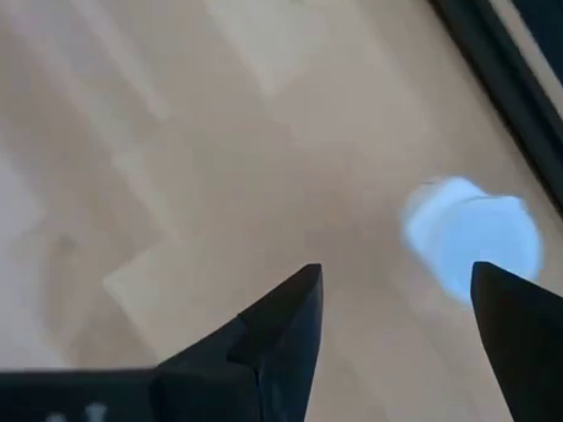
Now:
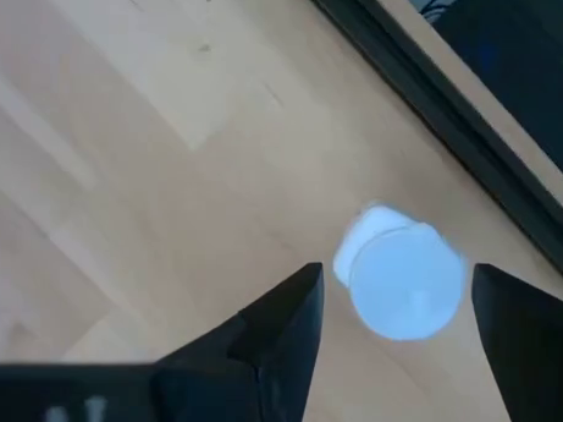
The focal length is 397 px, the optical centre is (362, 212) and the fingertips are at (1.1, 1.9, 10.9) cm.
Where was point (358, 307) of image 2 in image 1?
[436, 270]
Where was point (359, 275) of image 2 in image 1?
[438, 240]
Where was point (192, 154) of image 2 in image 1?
[266, 101]
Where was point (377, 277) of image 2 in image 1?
[457, 243]
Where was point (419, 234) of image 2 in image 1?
[502, 204]
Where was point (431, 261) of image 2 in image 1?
[513, 232]
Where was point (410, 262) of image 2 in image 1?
[493, 230]
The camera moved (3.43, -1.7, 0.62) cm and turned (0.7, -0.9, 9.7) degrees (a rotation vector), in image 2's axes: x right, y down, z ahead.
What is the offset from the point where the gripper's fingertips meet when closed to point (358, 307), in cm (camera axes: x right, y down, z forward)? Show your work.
Same point in image 1: (436, 270)
Lens distortion: small
Corrected for the turn = (436, 270) rotated by (-0.7, 0.9, -9.7) degrees = (452, 261)
Shift in x = 452 - 358 = 94 px
Pixels from centre = 452 - 362 = 90 px
Depth = (focal length * move right - pixels from centre * move ahead) / shift = (397 * 3.43 - 90 * 0.62) / 94 = (1361.71 - 55.8) / 94 = 1305.91 / 94 = 13.9 cm
Right of the camera = (x - centre x) * depth / focal length = (358 - 362) * 13.9 / 397 = -0.1 cm
Down from the camera = (y - centre y) * depth / focal length = (307 - 212) * 13.9 / 397 = 3.3 cm
Offset = (right, down, depth) - fingertips = (-0.1, 3.3, 13.9) - (1.1, 1.9, 10.9) = (-1.2, 1.4, 3.0) cm
Is that point where the fingertips would close? no
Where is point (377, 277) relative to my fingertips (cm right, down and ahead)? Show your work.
Same point in image 1: (457, 243)
Lens distortion: small
Corrected for the turn = (457, 243) rotated by (-0.7, 0.9, -9.7) degrees = (468, 231)
Shift in x = 468 - 377 = 91 px
Pixels from centre = 468 - 362 = 106 px
Depth = (focal length * move right - pixels from centre * move ahead) / shift = (397 * 3.43 - 106 * 0.62) / 91 = (1361.71 - 65.72) / 91 = 1295.99 / 91 = 14.2 cm
Right of the camera = (x - centre x) * depth / focal length = (377 - 362) * 14.2 / 397 = 0.5 cm
Down from the camera = (y - centre y) * depth / focal length = (277 - 212) * 14.2 / 397 = 2.3 cm
Offset = (right, down, depth) - fingertips = (0.5, 2.3, 14.2) - (1.1, 1.9, 10.9) = (-0.6, 0.4, 3.3) cm
Is that point where the fingertips would close? no
